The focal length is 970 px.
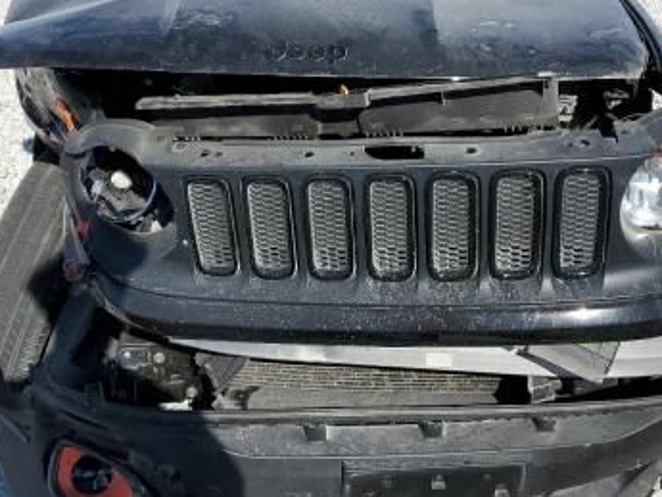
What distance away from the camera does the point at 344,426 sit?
213 cm

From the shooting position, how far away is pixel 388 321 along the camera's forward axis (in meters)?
2.05

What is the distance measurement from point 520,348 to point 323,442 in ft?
1.62

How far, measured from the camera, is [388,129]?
86.6 inches

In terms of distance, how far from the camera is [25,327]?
272 cm

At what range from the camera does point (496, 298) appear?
2057mm

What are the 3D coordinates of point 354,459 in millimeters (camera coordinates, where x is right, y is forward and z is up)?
(49, 2099, -449)

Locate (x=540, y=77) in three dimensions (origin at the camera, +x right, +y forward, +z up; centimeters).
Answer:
(45, 208, 37)

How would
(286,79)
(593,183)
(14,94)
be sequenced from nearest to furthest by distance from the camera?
(593,183), (286,79), (14,94)

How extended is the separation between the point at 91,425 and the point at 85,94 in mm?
807

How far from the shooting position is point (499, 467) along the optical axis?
2.13 meters

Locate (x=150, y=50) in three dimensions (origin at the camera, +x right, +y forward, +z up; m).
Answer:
(-0.41, 2.18, 0.45)

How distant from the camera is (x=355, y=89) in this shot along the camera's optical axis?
2282 millimetres

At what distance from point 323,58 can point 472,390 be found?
93cm

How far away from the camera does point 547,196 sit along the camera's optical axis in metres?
1.99

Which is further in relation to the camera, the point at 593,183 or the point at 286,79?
the point at 286,79

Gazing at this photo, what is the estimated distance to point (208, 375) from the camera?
94.5 inches

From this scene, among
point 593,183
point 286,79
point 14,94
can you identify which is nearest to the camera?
point 593,183

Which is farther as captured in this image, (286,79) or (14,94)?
(14,94)

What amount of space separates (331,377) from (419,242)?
56 cm

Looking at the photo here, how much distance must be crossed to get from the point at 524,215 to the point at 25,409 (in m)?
1.22

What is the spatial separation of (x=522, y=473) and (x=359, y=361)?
430 millimetres
